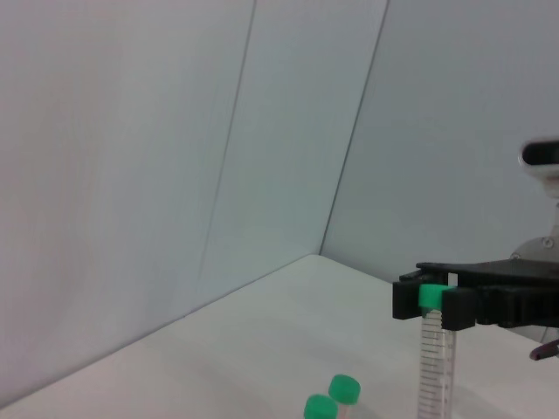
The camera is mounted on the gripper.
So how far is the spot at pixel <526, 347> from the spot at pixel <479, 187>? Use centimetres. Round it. approx. 24 centimetres
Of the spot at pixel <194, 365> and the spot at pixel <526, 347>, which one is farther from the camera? the spot at pixel <526, 347>
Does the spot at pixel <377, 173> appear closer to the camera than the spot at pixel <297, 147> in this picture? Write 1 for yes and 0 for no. 0
